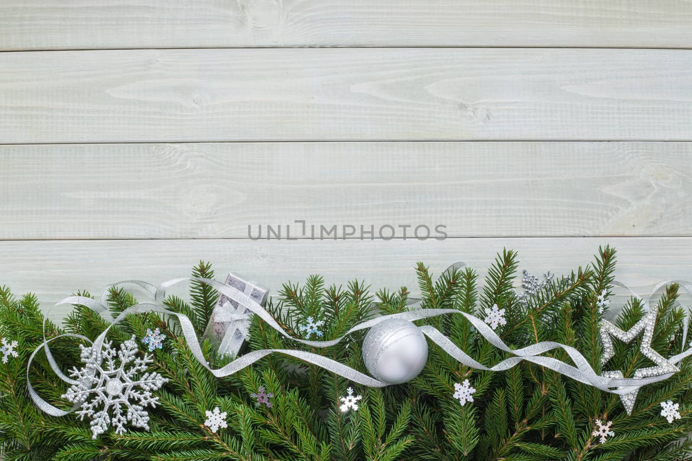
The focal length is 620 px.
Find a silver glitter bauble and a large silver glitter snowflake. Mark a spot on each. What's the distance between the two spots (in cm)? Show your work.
Silver glitter bauble: pixel (395, 351), depth ≈ 53.2 cm
Large silver glitter snowflake: pixel (113, 388), depth ≈ 56.7 cm
Offset across the image ≈ 25.7 cm
Depth offset = 56.7 - 53.2 = 3.5 cm
Distance = sqrt(offset across the image^2 + depth offset^2) = sqrt(25.7^2 + 3.5^2) = 25.9 cm
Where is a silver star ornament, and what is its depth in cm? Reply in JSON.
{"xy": [643, 348], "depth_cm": 57.8}
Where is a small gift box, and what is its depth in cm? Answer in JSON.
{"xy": [233, 316], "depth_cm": 60.9}
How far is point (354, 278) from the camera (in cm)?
68.9
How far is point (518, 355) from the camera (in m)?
0.561
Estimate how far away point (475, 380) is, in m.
0.577
